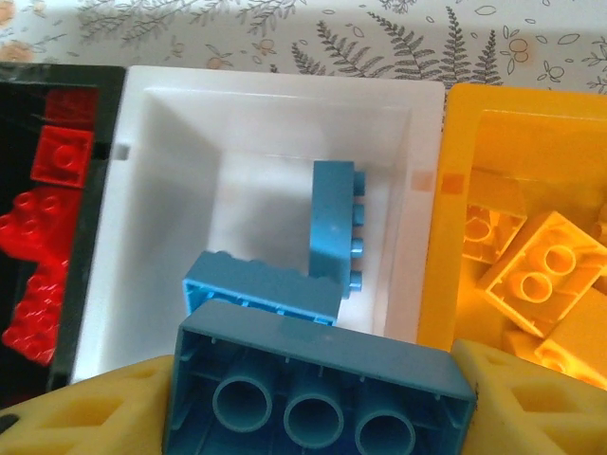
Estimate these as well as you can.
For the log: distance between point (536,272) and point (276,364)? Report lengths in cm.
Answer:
Around 13.6 centimetres.
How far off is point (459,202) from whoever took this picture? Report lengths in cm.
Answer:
Around 11.9 centimetres.
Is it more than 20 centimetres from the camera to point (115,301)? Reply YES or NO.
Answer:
NO.
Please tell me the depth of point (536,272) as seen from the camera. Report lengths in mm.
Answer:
Around 163 millimetres.
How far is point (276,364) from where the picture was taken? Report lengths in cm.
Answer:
Around 8.3 centimetres.
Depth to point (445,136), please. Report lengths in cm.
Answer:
Around 12.3 centimetres.
